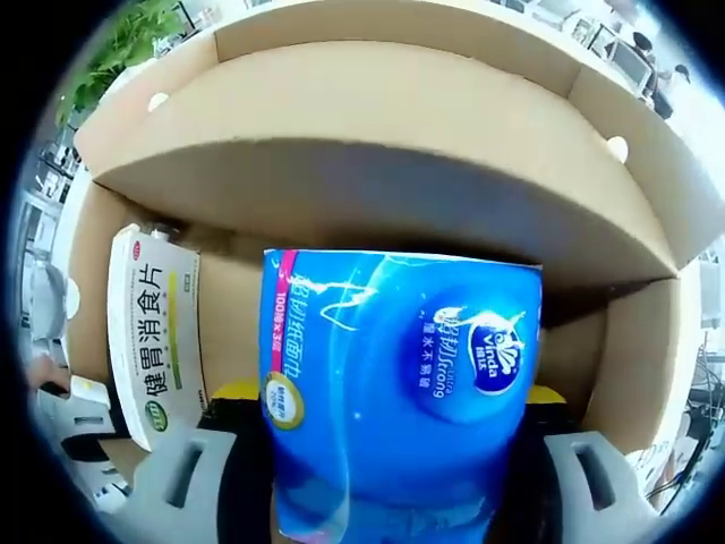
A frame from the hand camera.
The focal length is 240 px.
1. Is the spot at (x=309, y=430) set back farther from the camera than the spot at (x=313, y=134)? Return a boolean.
true
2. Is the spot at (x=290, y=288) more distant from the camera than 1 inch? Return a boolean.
true
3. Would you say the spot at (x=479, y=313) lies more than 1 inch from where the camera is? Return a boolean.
true
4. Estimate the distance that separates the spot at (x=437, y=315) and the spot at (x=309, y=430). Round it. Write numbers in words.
two inches
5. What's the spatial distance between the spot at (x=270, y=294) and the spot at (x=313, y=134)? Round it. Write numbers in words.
two inches
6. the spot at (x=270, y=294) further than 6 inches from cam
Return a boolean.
false
